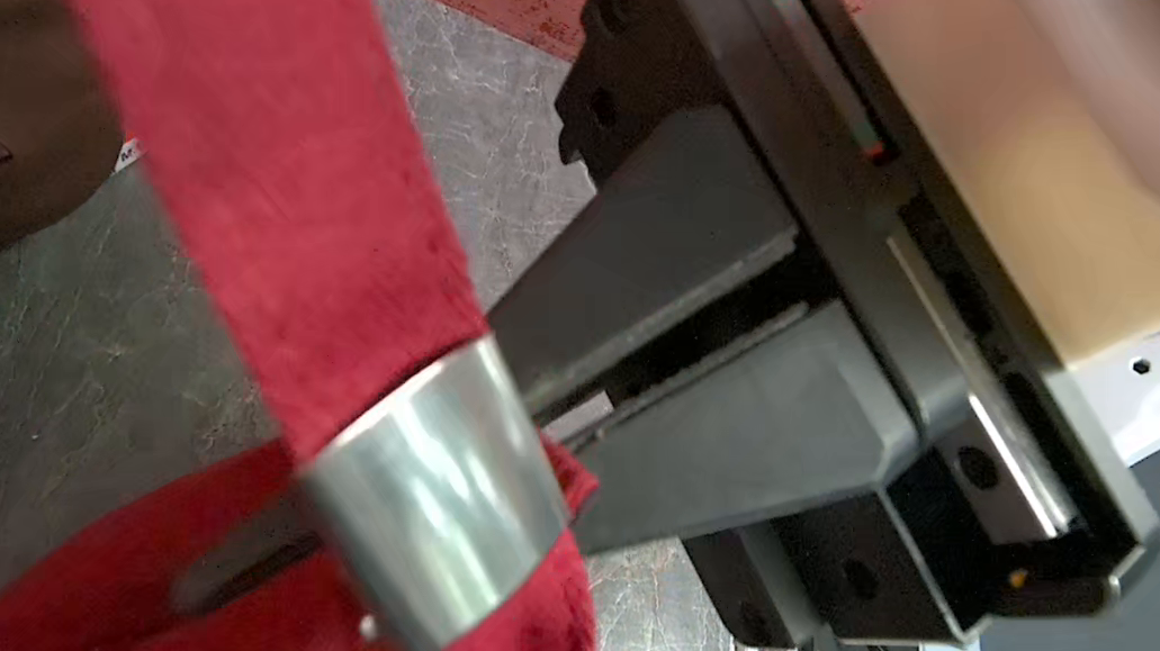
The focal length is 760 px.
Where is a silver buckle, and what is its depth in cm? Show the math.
Position in the image: (438, 511)
Edge pixels: (387, 395), (496, 609)
Span in the image = sqrt((496 - 387)^2 + (609 - 395)^2) = 240 px
Real span ≈ 2.2 cm
Depth = focal length * real span / span in the image = 760 * 2.2 / 240 = 7.0 cm
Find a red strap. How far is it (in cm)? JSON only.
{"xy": [253, 114], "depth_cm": 5.8}
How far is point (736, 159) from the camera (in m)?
0.099
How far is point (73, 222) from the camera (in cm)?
38.5
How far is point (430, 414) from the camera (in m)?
0.067
